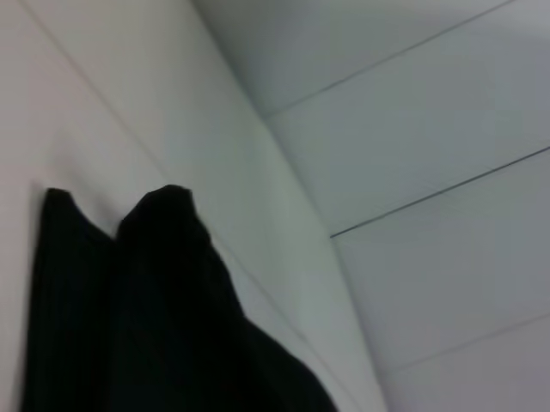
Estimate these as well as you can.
Relative to the camera, the spot at pixel 411,327 sits at a depth of 43.3in.
The camera is separated from the shirt at 164,301 by 13.5in.
Of the spot at pixel 225,112 and the spot at pixel 406,182, the one in front from the camera's view is the spot at pixel 225,112.
Measured point to point, the grey panelled wall at 412,112 and the shirt at 164,301 are 36.7in apart.
The distance between the lens and the grey panelled wall at 412,112 is 45.2in.
